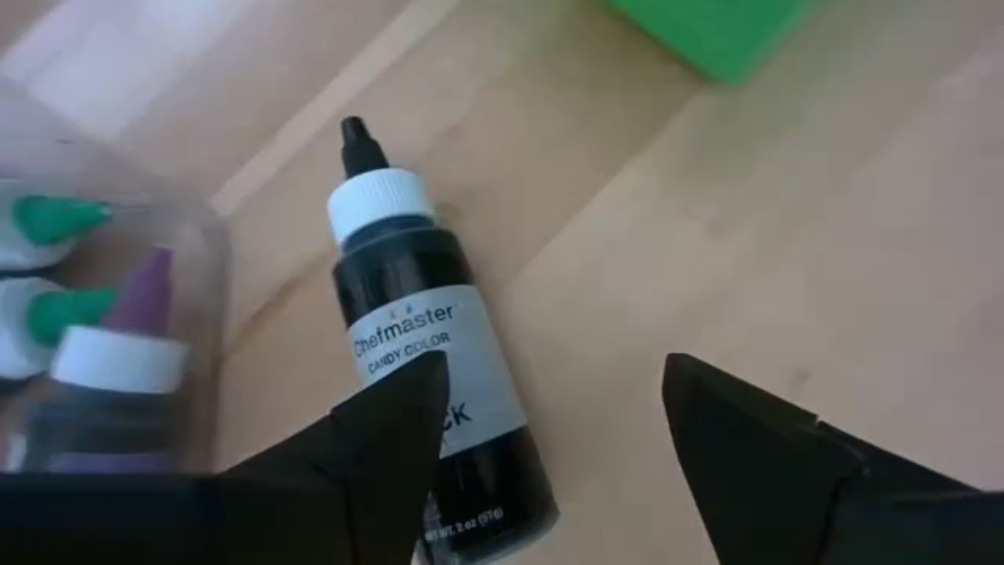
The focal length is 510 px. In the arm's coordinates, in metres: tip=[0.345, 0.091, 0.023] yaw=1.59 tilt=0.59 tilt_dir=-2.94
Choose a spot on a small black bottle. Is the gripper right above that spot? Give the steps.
Small black bottle: pixel (413, 306)
Going straight down, the gripper lands at: (556, 382)
Gap right in the image ~ -0.032 m
Gap up in the image ~ 0.016 m
Image right, in the arm's axes = (cos(yaw), sin(yaw)) = (cos(1.59), sin(1.59)) = (-0.019, 1.000)
Image up, in the arm's axes = (-sin(yaw), cos(yaw)) = (-1.000, -0.019)
Move = gap right * image right + gap up * image up = -0.032 * (-0.019, 1.000) + 0.016 * (-1.000, -0.019) = (-0.015, -0.032) m
New position = tip + move = (0.345, 0.091) + (-0.015, -0.032) = (0.330, 0.059) m
Length of the move = sqrt((-0.015)**2 + (-0.032)**2) = 0.035 m
Lined up (within 0.02 m)? 0.035 >= 0.02, so no
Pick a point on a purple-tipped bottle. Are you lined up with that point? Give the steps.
Purple-tipped bottle: pixel (102, 426)
Going straight down, the gripper lands at: (556, 382)
Gap right in the image ~ -0.104 m
Gap up in the image ~ -0.012 m
Image right, in the arm's axes = (cos(yaw), sin(yaw)) = (cos(1.59), sin(1.59)) = (-0.019, 1.000)
Image up, in the arm's axes = (-sin(yaw), cos(yaw)) = (-1.000, -0.019)
Move = gap right * image right + gap up * image up = -0.104 * (-0.019, 1.000) + (-0.012) * (-1.000, -0.019) = (0.014, -0.104) m
New position = tip + move = (0.345, 0.091) + (0.014, -0.104) = (0.359, -0.013) m
Length of the move = sqrt(0.014**2 + (-0.104)**2) = 0.105 m
Lined up (within 0.02 m)? 0.105 >= 0.02, so no
